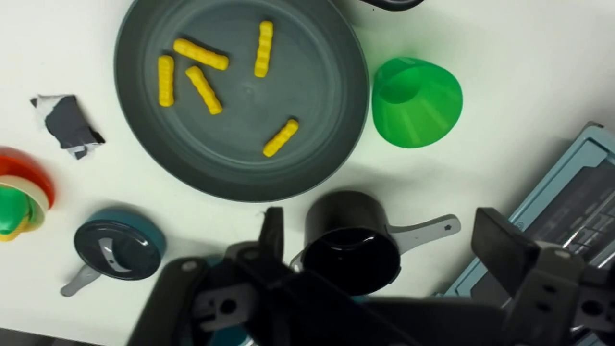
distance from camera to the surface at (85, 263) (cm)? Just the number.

48.8

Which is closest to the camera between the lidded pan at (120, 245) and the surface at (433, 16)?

surface at (433, 16)

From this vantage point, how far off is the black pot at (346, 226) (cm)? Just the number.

37.5

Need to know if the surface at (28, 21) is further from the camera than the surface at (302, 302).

Yes

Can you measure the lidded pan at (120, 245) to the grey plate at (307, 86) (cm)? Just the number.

32.2

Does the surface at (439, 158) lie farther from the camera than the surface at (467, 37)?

Yes

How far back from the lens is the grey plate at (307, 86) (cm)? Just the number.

37.5

